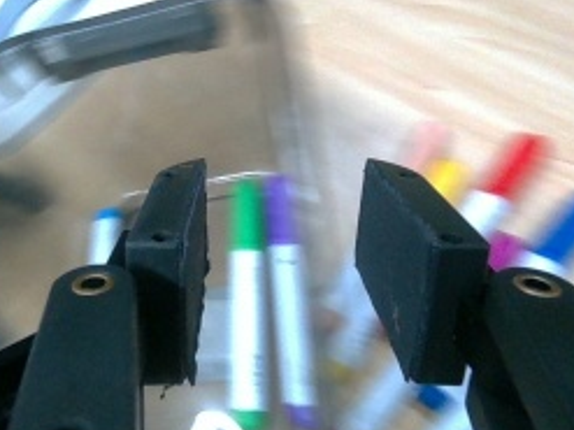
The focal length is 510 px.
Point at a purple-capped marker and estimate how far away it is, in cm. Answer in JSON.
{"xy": [284, 249], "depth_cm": 26.9}
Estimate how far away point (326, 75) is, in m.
0.347
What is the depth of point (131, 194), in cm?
34.0
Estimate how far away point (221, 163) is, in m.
0.332
